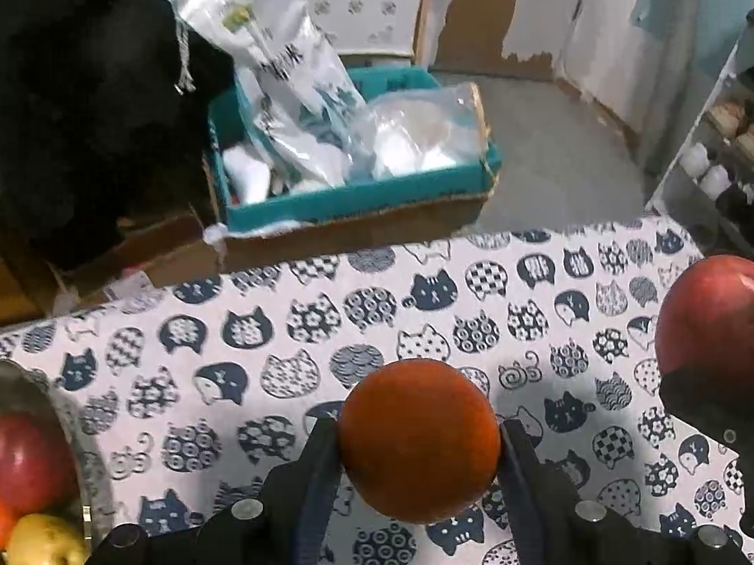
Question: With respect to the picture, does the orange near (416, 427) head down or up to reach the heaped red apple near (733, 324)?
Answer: Up.

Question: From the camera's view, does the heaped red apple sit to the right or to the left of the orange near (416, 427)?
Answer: Right.

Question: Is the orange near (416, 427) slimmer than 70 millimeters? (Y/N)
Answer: Y.

